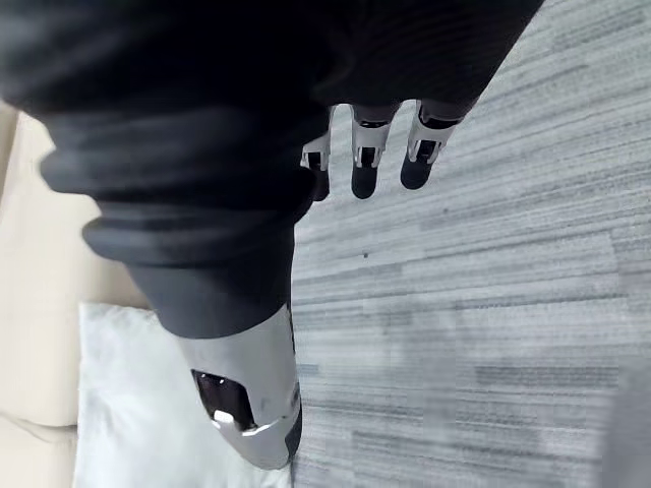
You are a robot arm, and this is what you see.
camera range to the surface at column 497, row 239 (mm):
520
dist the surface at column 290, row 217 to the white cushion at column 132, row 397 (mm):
618
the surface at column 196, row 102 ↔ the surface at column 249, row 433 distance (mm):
73
